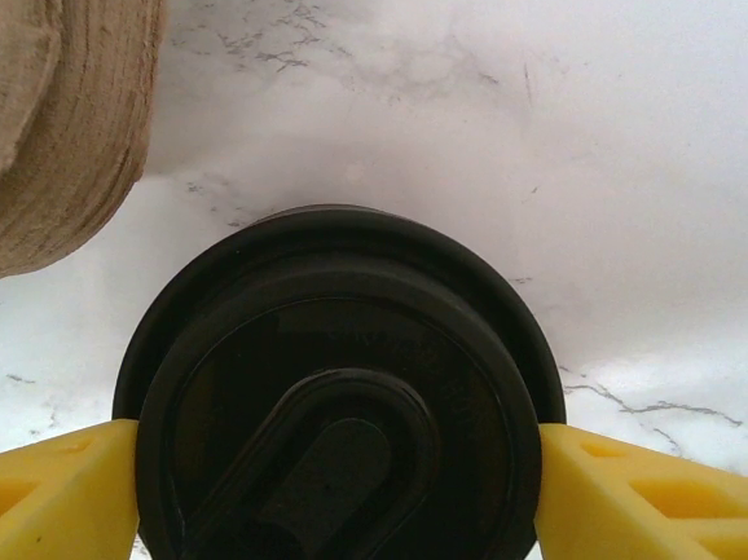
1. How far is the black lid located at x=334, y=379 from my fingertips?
1.7 cm
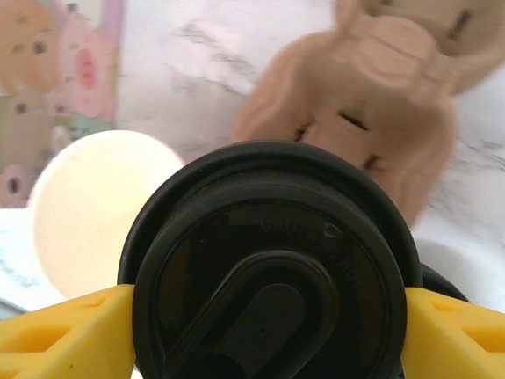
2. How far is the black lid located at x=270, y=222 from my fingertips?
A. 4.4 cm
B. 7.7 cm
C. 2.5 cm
C.
